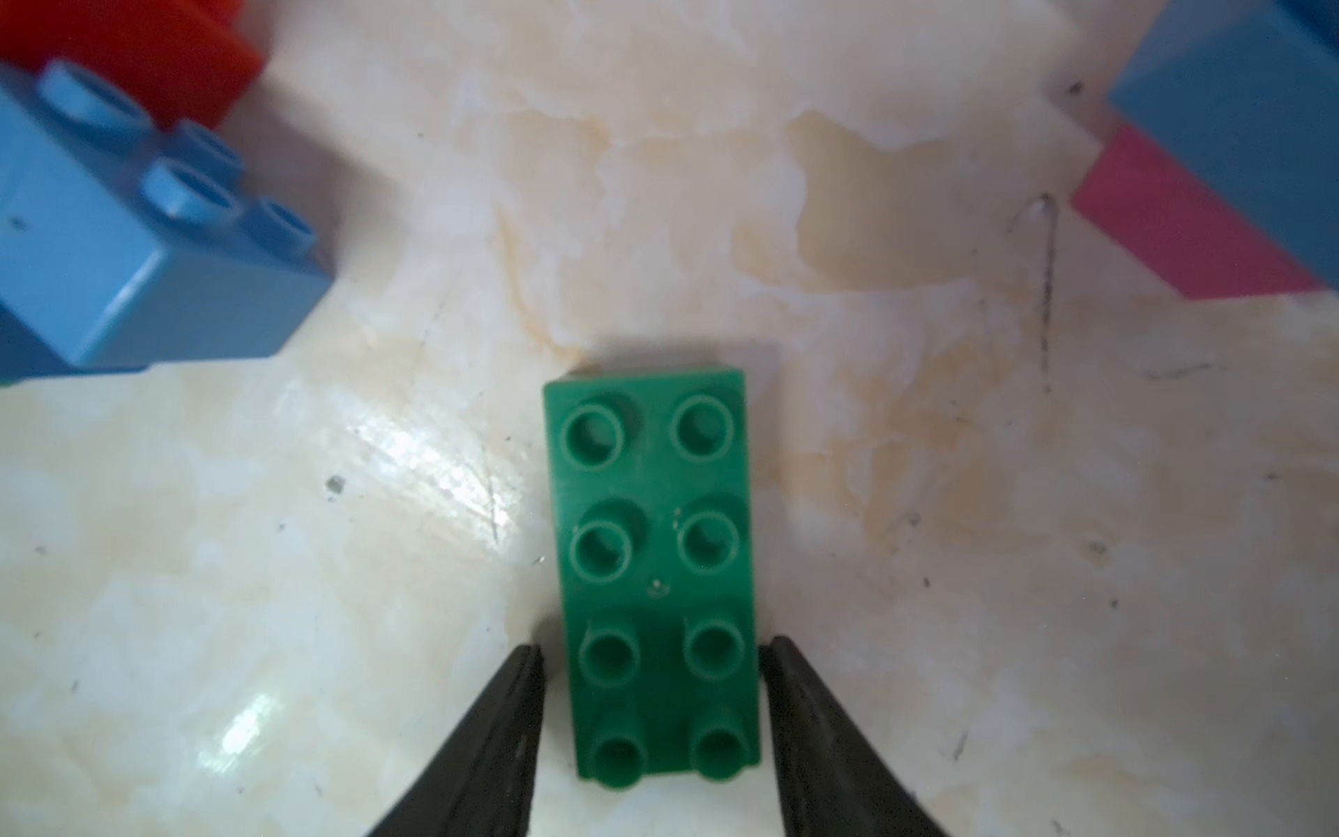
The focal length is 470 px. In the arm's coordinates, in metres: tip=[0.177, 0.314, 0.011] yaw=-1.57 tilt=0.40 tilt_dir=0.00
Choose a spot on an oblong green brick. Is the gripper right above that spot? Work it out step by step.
Oblong green brick: at (656, 572)
Going straight down, the gripper lands at: (657, 673)
Offset right in the image ≈ -0.001 m
Offset up in the image ≈ 0.026 m
Image right, in the arm's axes = (cos(yaw), sin(yaw)) = (cos(-1.57), sin(-1.57)) = (0.001, -1.000)
Image up, in the arm's axes = (-sin(yaw), cos(yaw)) = (1.000, 0.001)
Move = offset right * image right + offset up * image up = -0.001 * (0.001, -1.000) + 0.026 * (1.000, 0.001) = (0.026, 0.001) m
New position = tip + move = (0.177, 0.314) + (0.026, 0.001) = (0.203, 0.315) m
Length of the move = sqrt(0.026^2 + 0.001^2) = 0.026 m
Lined up (within 0.02 m)? 0.026 >= 0.02, so no
